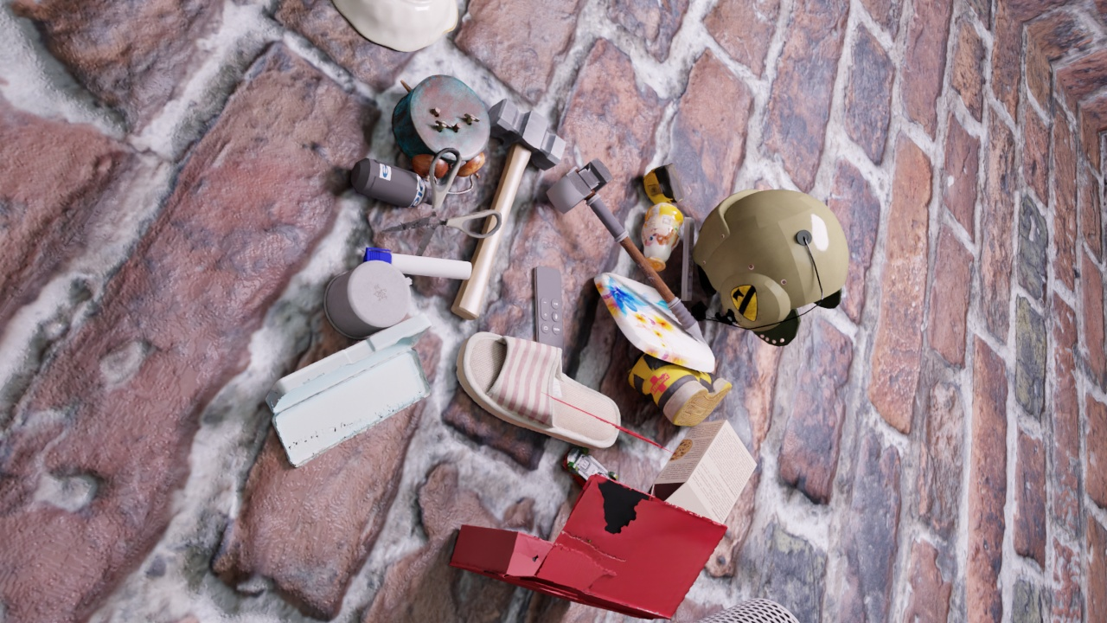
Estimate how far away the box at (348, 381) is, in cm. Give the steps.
Edges: (266, 402), (431, 324)
Real size parallel to the image plane ≈ 20.8 cm
Size in pixels = √((431 − 266)² + (402 − 324)²) = 183 px
Focal length ≈ 790 px
Depth = focal length × real size / size in pixels = 790 × 20.8 / 183 = 89.8 cm
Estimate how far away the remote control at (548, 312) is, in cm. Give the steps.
Edges: (547, 266), (549, 345)
Real size parallel to the image plane ≈ 11.3 cm
Size in pixels = √((549 − 547)² + (345 − 266)²) = 79 px
Depth = focal length × real size / size in pixels = 790 × 11.3 / 79 = 113.0 cm
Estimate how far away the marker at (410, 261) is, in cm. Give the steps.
Edges: (363, 256), (471, 273)
Real size parallel to the image plane ≈ 13.6 cm
Size in pixels = √((471 − 363)² + (273 − 256)²) = 109 px
Depth = focal length × real size / size in pixels = 790 × 13.6 / 109 = 98.6 cm
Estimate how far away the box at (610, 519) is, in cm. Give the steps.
Edges: (451, 556), (797, 622)
Real size parallel to the image plane ≈ 39.6 cm
Size in pixels = √((797 − 451)² + (622 − 556)²) = 352 px
Depth = focal length × real size / size in pixels = 790 × 39.6 / 352 = 88.9 cm
